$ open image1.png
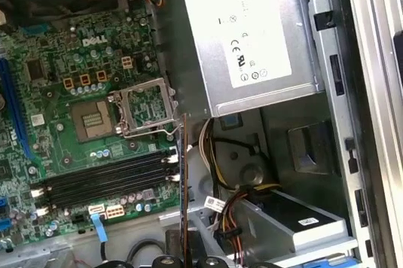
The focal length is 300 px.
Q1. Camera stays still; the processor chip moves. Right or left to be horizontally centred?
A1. right

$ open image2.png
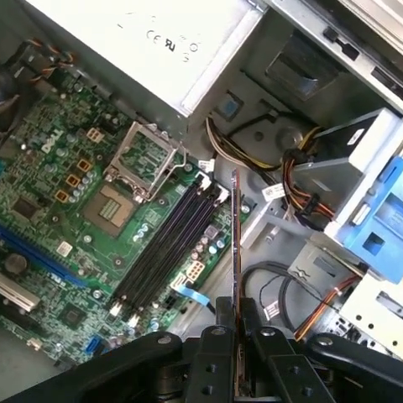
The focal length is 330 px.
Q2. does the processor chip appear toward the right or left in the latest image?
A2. left

